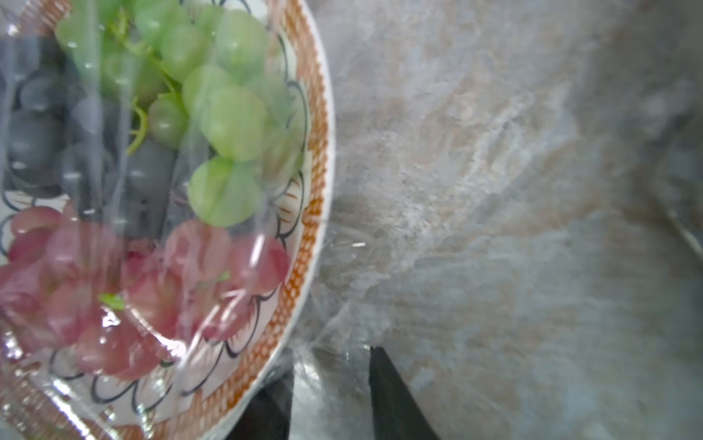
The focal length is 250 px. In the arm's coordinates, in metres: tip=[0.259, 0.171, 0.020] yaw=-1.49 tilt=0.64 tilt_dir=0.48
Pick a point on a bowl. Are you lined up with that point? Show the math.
Bowl: at (55, 400)
Spot straight below the gripper: (345, 349)
Offset right in the picture: about -0.117 m
Offset up in the picture: about -0.021 m
Picture right, in the arm's axes = (cos(yaw), sin(yaw)) = (cos(-1.49), sin(-1.49)) = (0.081, -0.997)
Picture up, in the arm's axes = (-sin(yaw), cos(yaw)) = (0.997, 0.081)
Move = offset right * picture right + offset up * picture up = -0.117 * (0.081, -0.997) + (-0.021) * (0.997, 0.081) = (-0.030, 0.115) m
Target = tip + move = (0.259, 0.171) + (-0.030, 0.115) = (0.229, 0.286) m
Length of the move = sqrt((-0.030)^2 + 0.115^2) = 0.119 m
Lined up (within 0.02 m)? 0.119 >= 0.02, so no
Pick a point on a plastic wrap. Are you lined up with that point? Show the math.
Plastic wrap: at (167, 132)
Spot straight below the gripper: (345, 349)
Offset right in the picture: about -0.060 m
Offset up in the picture: about 0.080 m
Picture right, in the arm's axes = (cos(yaw), sin(yaw)) = (cos(-1.49), sin(-1.49)) = (0.081, -0.997)
Picture up, in the arm's axes = (-sin(yaw), cos(yaw)) = (0.997, 0.081)
Move = offset right * picture right + offset up * picture up = -0.060 * (0.081, -0.997) + 0.080 * (0.997, 0.081) = (0.075, 0.066) m
Target = tip + move = (0.259, 0.171) + (0.075, 0.066) = (0.334, 0.237) m
Length of the move = sqrt(0.075^2 + 0.066^2) = 0.100 m
Lined up (within 0.02 m)? 0.100 >= 0.02, so no
